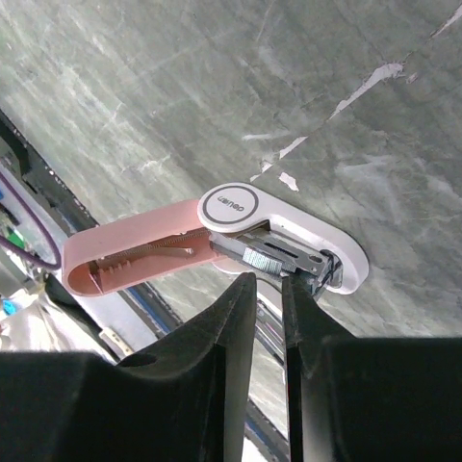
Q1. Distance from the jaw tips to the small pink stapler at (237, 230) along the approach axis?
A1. 1.7 cm

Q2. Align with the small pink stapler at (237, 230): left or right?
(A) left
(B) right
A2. (A) left

